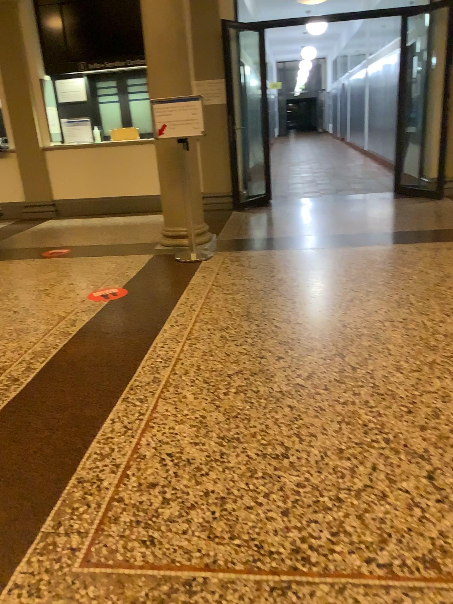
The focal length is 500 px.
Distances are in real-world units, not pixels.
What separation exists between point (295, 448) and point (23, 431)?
3.66ft

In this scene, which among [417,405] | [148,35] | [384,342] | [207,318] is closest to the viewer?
[417,405]

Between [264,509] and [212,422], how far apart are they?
1.74ft

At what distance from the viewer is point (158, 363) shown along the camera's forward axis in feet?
8.48

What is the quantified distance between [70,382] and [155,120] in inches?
104

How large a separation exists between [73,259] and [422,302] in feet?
10.3

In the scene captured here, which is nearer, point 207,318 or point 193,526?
point 193,526

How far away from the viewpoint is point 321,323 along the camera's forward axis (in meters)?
2.93

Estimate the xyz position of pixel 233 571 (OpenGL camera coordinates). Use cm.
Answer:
(2, -75, -136)

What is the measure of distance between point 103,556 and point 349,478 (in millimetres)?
812

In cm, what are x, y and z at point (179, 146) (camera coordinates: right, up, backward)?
(-41, 131, -441)

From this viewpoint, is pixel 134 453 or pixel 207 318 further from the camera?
pixel 207 318

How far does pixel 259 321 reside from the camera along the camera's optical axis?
9.94ft

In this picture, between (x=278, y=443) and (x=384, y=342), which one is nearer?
(x=278, y=443)

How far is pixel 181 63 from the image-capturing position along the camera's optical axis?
440 centimetres

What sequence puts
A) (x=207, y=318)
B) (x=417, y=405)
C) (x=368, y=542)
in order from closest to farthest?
(x=368, y=542), (x=417, y=405), (x=207, y=318)

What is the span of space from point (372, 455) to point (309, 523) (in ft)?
1.33

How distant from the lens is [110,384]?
2.40m

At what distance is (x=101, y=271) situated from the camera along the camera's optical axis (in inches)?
169

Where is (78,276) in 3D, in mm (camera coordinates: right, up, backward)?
(-1247, 163, -4227)

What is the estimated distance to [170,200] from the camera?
4.65 m

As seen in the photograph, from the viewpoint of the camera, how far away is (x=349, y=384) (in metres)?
2.26

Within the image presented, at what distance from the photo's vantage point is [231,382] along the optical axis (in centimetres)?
235
